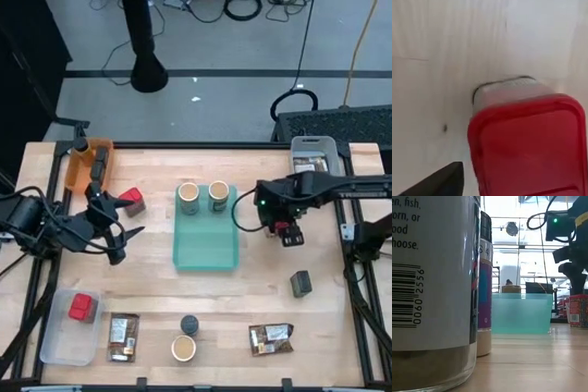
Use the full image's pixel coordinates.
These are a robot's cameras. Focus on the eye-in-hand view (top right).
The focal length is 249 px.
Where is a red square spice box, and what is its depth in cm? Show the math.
Location: (529, 168)
Opposite edges: (471, 162), (587, 155)
Span in pixels = √((587 − 471)² + (162 − 155)²) = 116 px
True span ≈ 4.7 cm
Depth = focal length × true span / span in pixels = 249 × 4.7 / 116 = 10.1 cm
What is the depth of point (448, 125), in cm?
17.4
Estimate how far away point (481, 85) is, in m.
0.17
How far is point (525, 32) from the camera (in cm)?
16.1
